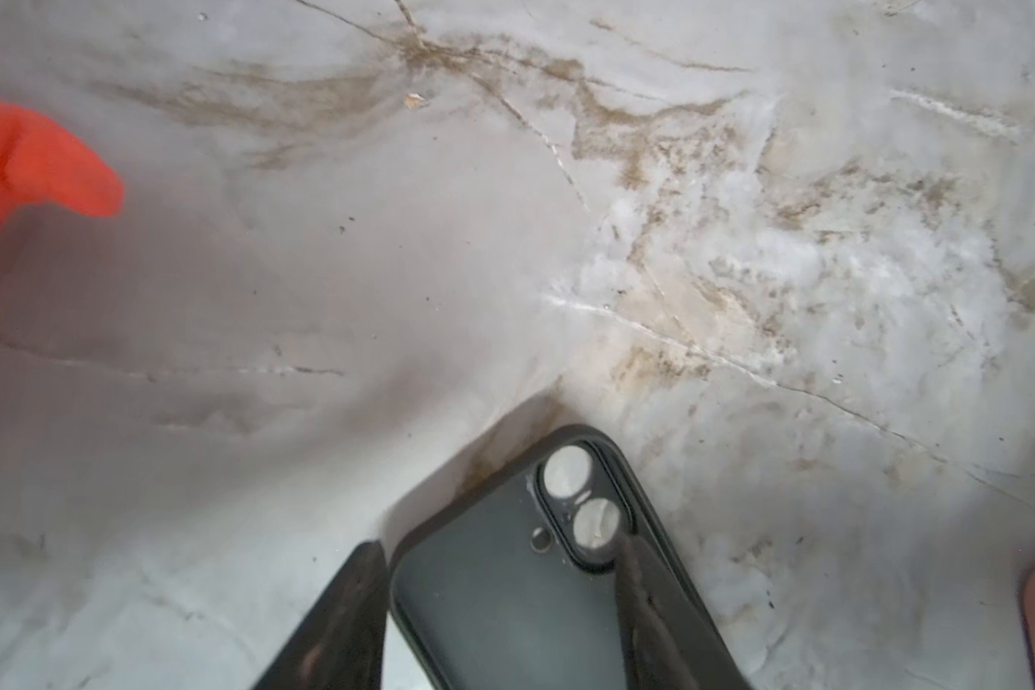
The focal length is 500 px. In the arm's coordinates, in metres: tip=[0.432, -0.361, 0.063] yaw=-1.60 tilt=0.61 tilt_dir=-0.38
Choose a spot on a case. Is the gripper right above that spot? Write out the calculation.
Case: at (498, 606)
Where the gripper would land: (461, 503)
Offset right in the picture ≈ 0.012 m
Offset up in the picture ≈ -0.030 m
Picture right, in the arm's axes = (cos(yaw), sin(yaw)) = (cos(-1.60), sin(-1.60)) = (-0.029, -1.000)
Picture up, in the arm's axes = (-sin(yaw), cos(yaw)) = (1.000, -0.029)
Move = offset right × picture right + offset up × picture up = 0.012 × (-0.029, -1.000) + (-0.030) × (1.000, -0.029) = (-0.030, -0.011) m
Goal = tip + move = (0.432, -0.361) + (-0.030, -0.011) = (0.402, -0.372) m
Distance to move = √((-0.030)² + (-0.011)²) = 0.032 m
Lined up (within 0.02 m)? 0.032 ≥ 0.02, so no
